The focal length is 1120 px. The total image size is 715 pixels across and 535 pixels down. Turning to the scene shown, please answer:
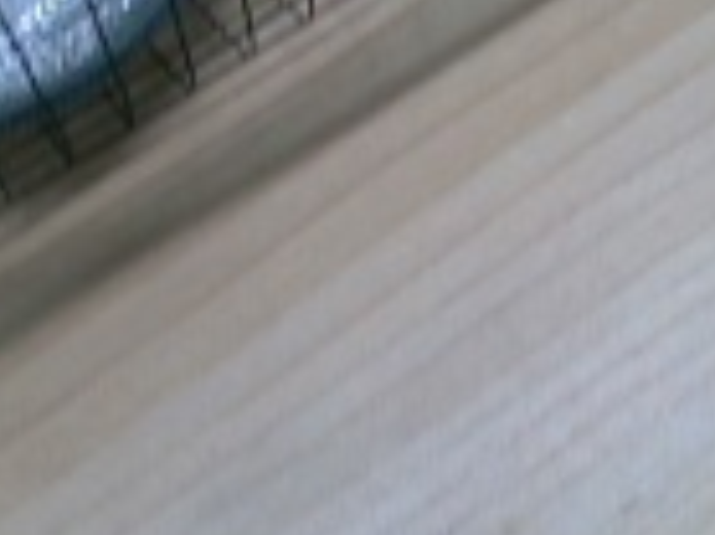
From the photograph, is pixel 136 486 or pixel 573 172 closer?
pixel 136 486

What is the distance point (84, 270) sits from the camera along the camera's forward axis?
199 millimetres

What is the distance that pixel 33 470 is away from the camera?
182 mm

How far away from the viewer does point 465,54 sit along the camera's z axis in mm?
215

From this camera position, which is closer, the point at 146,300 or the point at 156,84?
the point at 146,300

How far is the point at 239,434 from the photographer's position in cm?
18.3

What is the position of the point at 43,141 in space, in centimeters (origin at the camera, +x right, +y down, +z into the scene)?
(-6.1, -2.4, 21.2)

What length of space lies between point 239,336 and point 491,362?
4.3 cm

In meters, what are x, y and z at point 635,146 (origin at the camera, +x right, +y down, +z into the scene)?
(0.049, -0.021, 0.204)

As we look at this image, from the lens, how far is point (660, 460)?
17.7 centimetres

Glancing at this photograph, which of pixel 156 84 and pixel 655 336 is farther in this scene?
pixel 156 84

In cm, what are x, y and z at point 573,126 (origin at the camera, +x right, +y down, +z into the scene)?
(3.8, -2.5, 20.6)

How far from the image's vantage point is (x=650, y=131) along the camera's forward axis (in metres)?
0.205

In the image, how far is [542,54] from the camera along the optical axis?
0.702 feet

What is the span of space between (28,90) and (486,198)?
84 millimetres

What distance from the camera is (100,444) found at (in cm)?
18.3

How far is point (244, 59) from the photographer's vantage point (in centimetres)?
21.8

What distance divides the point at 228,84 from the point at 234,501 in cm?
8.2

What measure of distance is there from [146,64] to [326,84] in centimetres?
3.6

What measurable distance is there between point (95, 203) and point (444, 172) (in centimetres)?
6.4

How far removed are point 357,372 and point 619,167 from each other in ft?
0.196
